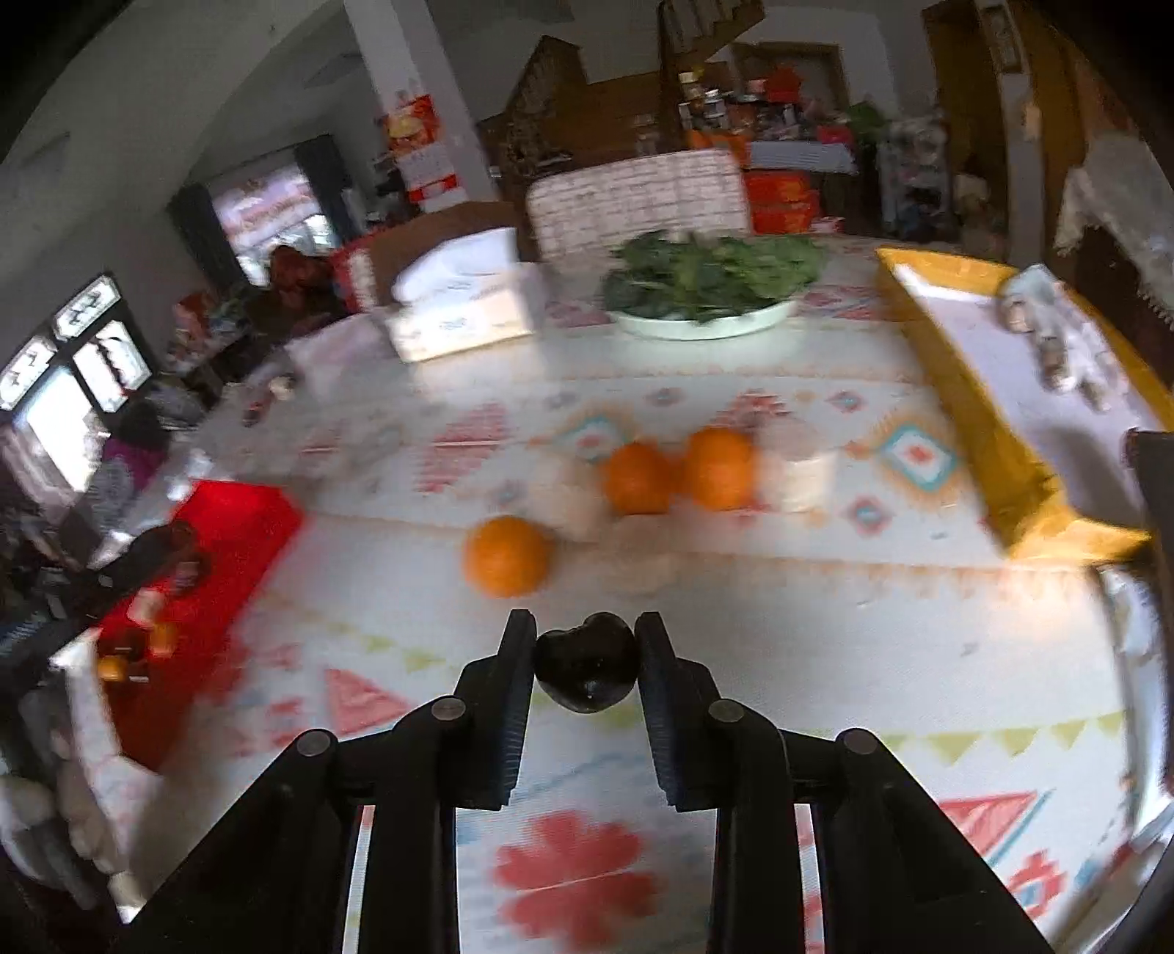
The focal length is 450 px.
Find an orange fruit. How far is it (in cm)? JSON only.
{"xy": [507, 551], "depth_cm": 17.8}
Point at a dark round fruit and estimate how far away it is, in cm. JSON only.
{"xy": [585, 667], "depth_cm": 10.4}
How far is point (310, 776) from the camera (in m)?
0.05
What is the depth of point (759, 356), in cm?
27.5
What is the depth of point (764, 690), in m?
0.14
